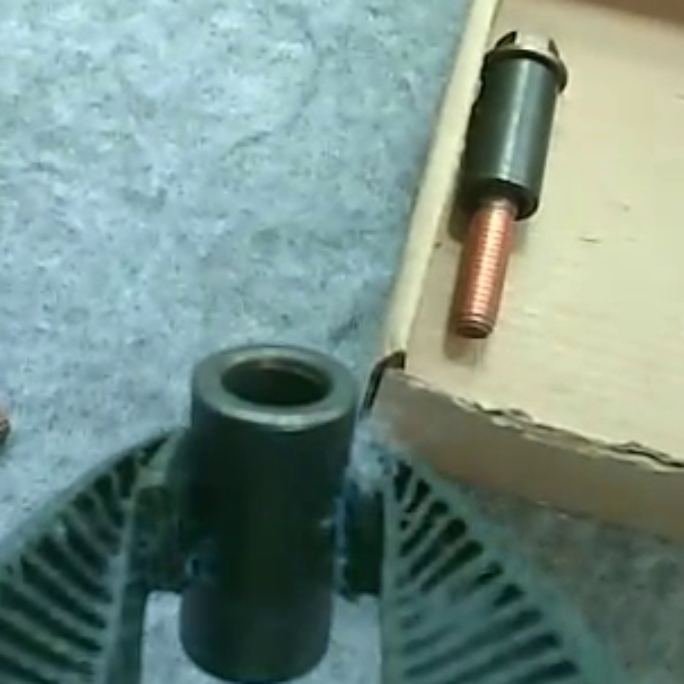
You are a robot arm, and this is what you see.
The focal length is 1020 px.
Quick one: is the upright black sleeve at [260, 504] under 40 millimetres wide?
yes
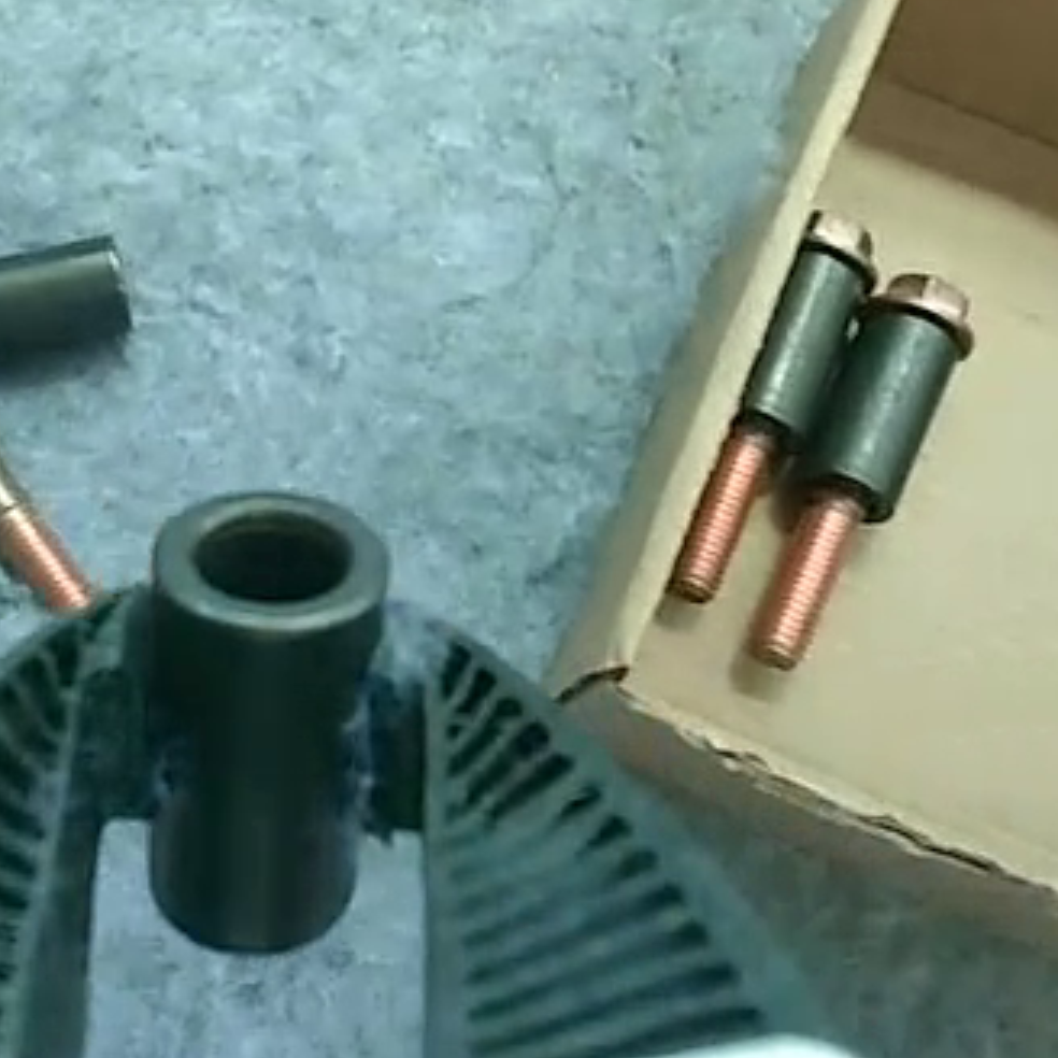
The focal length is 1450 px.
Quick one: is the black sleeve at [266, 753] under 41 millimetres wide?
yes
